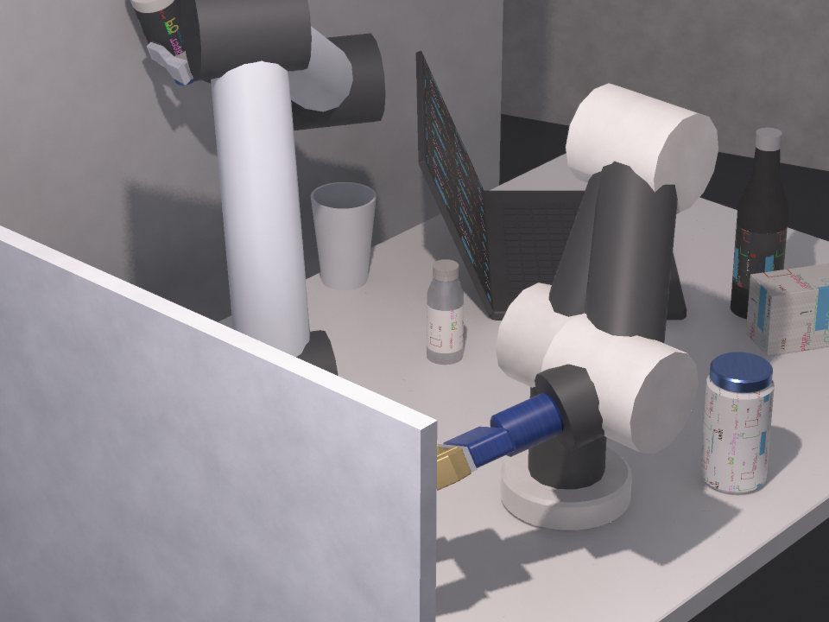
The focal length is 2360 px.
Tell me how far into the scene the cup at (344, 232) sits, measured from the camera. Approximately 2.84 m.
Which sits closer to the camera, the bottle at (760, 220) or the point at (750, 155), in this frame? It's the bottle at (760, 220).
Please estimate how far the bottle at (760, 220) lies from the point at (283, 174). About 0.71 m, straight-line.
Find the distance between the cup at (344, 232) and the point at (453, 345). approx 0.23 m
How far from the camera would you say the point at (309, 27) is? 2.26 m or so.
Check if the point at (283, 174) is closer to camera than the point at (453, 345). yep
